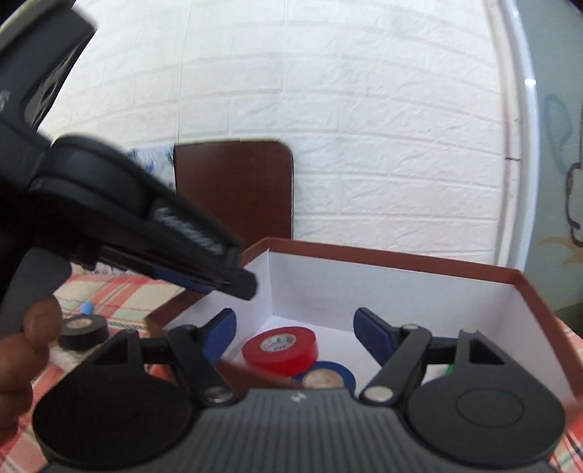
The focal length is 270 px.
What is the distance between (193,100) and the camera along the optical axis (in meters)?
0.386

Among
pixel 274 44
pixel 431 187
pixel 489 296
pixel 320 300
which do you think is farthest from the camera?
pixel 431 187

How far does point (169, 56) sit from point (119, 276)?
421 mm

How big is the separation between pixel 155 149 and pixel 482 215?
2.076 ft

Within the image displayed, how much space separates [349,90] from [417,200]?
0.743 ft

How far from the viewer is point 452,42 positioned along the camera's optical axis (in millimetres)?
353

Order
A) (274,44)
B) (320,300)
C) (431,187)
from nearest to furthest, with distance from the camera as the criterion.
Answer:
(320,300) → (274,44) → (431,187)

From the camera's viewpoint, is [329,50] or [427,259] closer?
[427,259]

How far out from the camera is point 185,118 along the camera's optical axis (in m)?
0.395

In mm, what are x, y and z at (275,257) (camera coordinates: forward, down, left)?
(274, 6, 23)

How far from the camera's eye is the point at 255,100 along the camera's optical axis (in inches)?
15.47

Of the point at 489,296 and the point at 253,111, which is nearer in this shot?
the point at 489,296

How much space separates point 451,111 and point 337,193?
0.915ft

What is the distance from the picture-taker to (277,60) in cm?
37.2

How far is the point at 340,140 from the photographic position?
41.9 centimetres

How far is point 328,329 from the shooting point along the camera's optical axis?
0.269 meters

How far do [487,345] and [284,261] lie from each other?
8.44 inches

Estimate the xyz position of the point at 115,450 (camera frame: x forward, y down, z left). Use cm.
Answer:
(3.2, 3.8, 3.5)

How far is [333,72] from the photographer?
0.381 m

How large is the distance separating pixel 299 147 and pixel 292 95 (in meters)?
0.092

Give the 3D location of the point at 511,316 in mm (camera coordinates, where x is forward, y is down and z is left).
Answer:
(186, 59, -193)

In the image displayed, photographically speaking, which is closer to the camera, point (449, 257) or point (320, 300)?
point (320, 300)

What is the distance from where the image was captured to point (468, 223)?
1.532 ft
